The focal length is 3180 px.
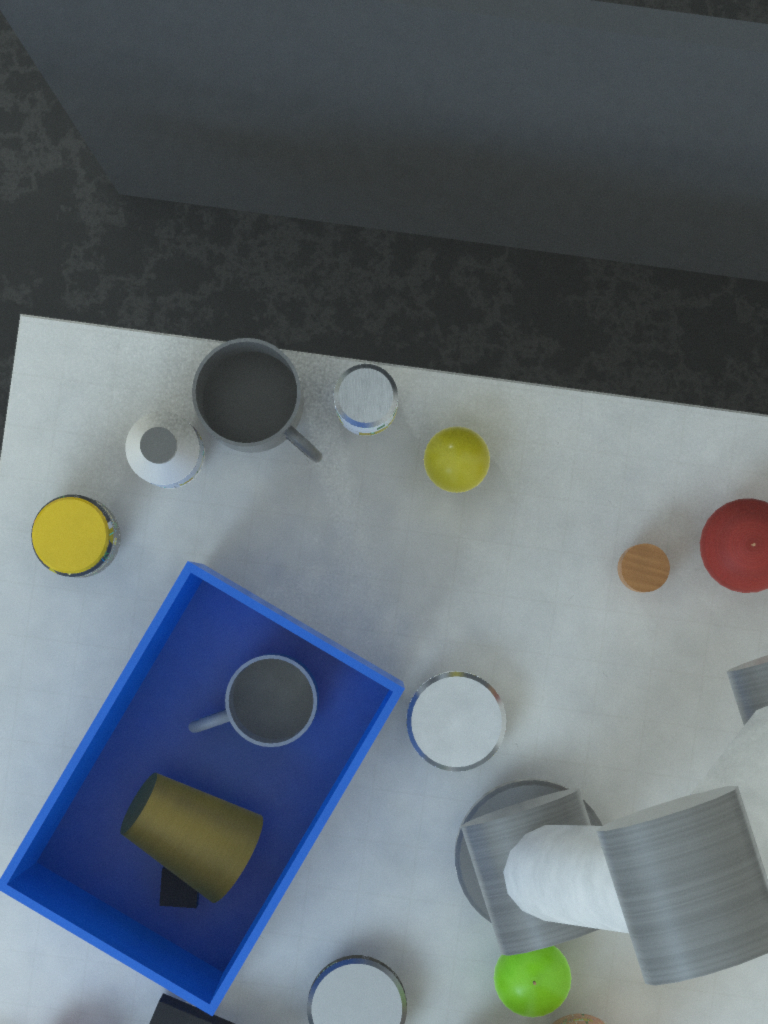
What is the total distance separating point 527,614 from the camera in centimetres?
274.4

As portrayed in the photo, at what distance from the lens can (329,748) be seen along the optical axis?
2.737m

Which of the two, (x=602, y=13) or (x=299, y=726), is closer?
(x=602, y=13)

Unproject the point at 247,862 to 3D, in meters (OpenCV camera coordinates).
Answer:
(-0.113, 0.291, 2.638)

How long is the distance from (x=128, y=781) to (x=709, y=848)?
765mm

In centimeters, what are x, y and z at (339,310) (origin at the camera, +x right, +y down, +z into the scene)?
(-5.0, -22.6, 356.2)

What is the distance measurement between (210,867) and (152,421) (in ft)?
1.223

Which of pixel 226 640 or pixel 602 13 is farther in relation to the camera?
pixel 226 640

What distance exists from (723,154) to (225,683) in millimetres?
619

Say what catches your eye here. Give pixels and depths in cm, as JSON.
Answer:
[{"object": "cup", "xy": [192, 834], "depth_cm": 263.4}, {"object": "jar", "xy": [75, 536], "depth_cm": 264.8}]

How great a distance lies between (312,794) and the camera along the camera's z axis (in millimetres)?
2736

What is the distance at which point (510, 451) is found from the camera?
2747 mm

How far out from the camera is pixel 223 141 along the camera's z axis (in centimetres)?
302.3

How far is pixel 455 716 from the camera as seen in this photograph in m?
2.706

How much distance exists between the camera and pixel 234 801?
2736mm

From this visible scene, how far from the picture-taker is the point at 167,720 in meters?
2.738

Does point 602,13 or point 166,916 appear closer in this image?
point 602,13

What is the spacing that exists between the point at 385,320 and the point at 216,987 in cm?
112.5
